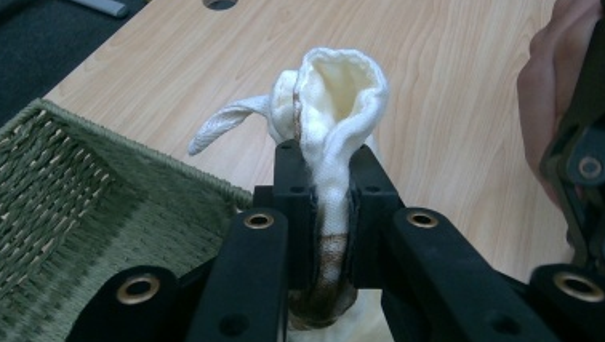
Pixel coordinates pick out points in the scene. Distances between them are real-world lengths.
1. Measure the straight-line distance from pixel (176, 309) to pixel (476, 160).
They're about 356 mm apart.
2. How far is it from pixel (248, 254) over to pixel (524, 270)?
Roughly 314 mm.
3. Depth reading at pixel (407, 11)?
475 mm, roughly.
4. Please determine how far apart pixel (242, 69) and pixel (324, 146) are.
340 mm
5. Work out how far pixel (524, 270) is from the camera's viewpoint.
Roughly 298 mm from the viewpoint.
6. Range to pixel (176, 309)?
Maybe 59 mm.
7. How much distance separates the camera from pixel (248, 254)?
65 mm from the camera.
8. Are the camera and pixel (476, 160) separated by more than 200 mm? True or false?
True.
